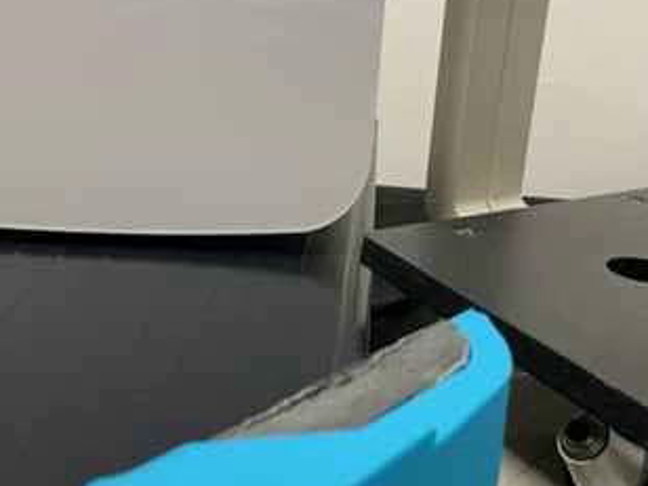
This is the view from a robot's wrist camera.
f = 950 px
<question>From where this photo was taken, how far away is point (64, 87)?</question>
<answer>around 40.5 cm</answer>
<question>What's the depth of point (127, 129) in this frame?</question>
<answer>around 41.1 cm</answer>
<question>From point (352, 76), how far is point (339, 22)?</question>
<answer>around 2.3 cm</answer>
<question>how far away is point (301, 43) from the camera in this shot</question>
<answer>around 39.1 cm</answer>
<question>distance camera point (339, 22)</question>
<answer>around 38.6 cm</answer>
